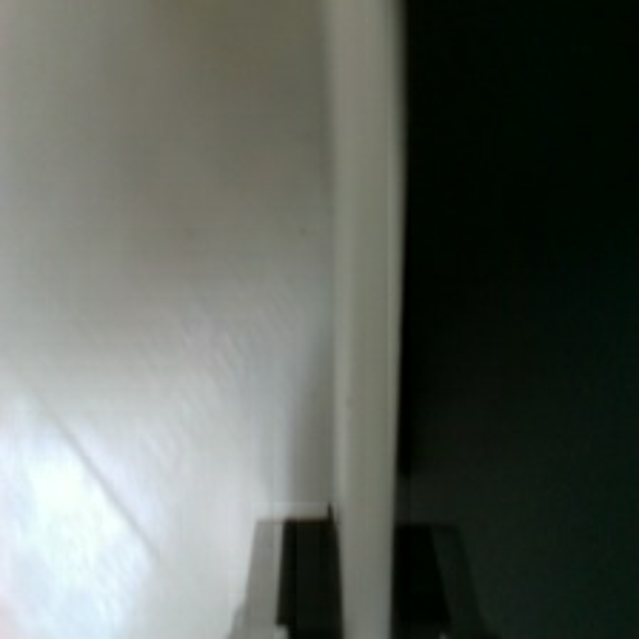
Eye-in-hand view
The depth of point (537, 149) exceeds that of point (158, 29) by 0.8 inches.
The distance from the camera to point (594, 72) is 3.3 inches.
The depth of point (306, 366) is 2.9 inches.
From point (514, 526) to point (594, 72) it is 2.0 inches.
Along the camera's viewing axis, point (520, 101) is 3.3 inches out.
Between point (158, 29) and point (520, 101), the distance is 2.5 inches.
